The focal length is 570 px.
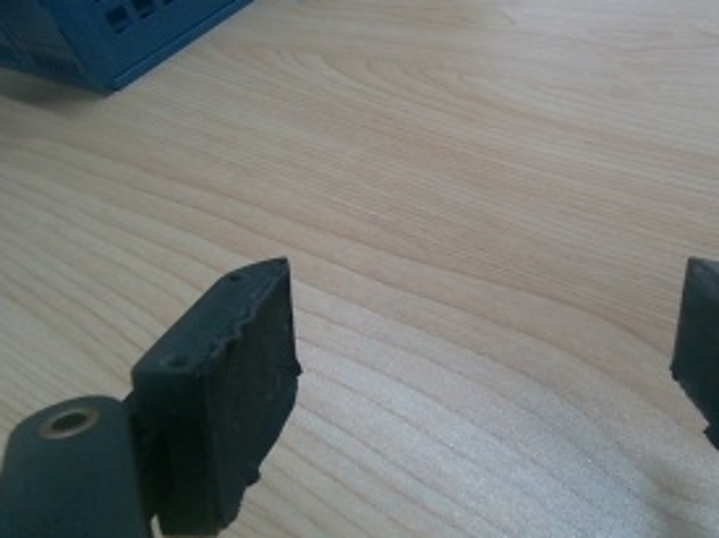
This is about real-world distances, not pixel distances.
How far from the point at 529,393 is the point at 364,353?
4.8 centimetres

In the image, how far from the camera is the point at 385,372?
0.509ft

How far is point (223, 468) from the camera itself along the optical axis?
7.3cm

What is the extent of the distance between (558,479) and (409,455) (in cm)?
3.5

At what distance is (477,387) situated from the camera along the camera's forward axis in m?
0.14

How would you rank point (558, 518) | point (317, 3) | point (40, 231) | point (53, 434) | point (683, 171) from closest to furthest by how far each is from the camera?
point (53, 434)
point (558, 518)
point (683, 171)
point (40, 231)
point (317, 3)

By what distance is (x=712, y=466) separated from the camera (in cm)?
11.3

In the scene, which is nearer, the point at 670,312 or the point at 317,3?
the point at 670,312

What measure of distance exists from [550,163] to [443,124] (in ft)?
0.17

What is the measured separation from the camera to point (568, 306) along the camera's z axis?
5.93 inches

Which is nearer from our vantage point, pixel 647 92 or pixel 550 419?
pixel 550 419

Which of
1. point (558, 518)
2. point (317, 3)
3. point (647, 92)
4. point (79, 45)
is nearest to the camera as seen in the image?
point (558, 518)

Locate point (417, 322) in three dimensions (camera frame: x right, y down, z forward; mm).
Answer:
(17, 15, 163)

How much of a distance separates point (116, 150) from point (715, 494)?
0.28 m

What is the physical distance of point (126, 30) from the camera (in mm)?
334

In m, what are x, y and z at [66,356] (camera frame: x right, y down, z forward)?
(-0.094, 0.028, 0.198)

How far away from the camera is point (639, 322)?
140 mm

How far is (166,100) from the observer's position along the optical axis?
12.38 inches

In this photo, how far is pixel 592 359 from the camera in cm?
13.8

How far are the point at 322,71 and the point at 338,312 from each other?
16.0 cm

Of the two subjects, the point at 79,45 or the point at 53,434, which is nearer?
the point at 53,434

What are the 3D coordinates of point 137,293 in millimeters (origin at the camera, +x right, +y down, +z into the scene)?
(-76, 9, 210)
